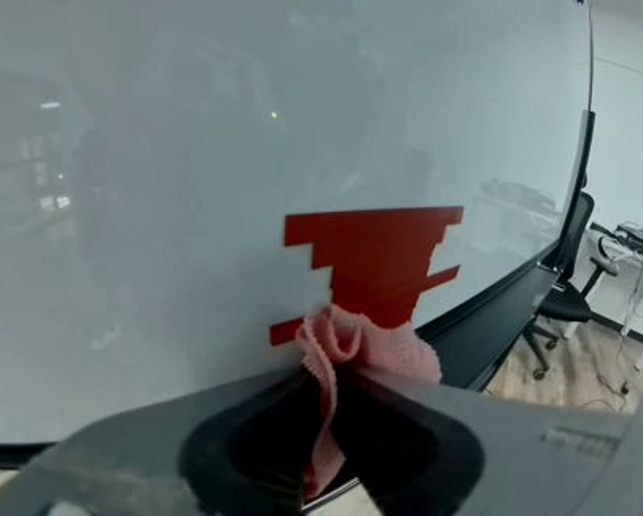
distance from camera to the cloth at x=349, y=344, in cm? Roughly is fine. Reply in plain English.
11 centimeters from the camera.

The point at x=381, y=166 and the point at x=290, y=115: which one is nearer to the camera? Reply in plain English.
Pretty sure it's the point at x=290, y=115.

From the camera, how far is the point at x=433, y=408, in cm? Roughly is fine. Reply in plain English.
6 centimeters, roughly.

Depth to the point at x=471, y=211, please. Use cm. Roughly is fine. Reply in plain English.
It's roughly 14 centimeters from the lens.

